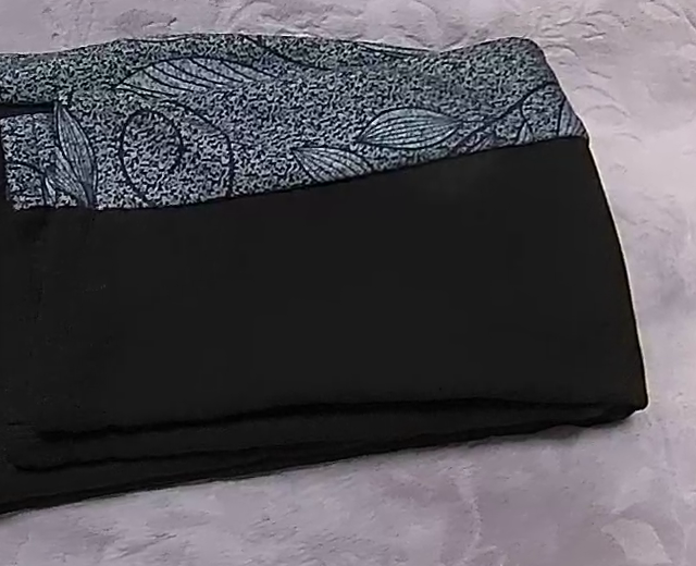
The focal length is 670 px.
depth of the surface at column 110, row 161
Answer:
~23.8 centimetres.
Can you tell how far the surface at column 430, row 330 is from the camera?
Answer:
~22.6 centimetres.
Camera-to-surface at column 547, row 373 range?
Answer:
~22.9 centimetres.
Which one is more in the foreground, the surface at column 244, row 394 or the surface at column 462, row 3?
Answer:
The surface at column 244, row 394.
